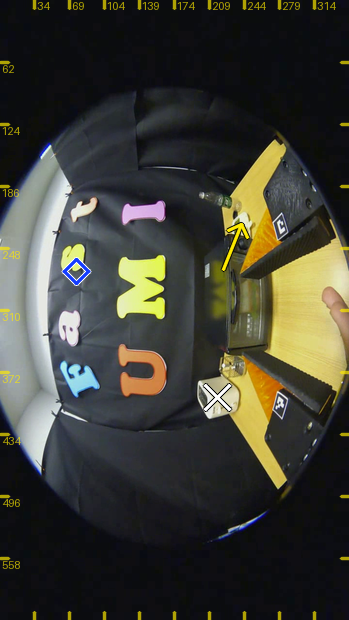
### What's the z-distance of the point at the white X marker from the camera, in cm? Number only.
50.8

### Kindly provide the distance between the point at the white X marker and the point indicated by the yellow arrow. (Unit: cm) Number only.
67.4

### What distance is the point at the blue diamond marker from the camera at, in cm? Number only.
73.4

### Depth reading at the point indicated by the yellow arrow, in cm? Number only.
48.5

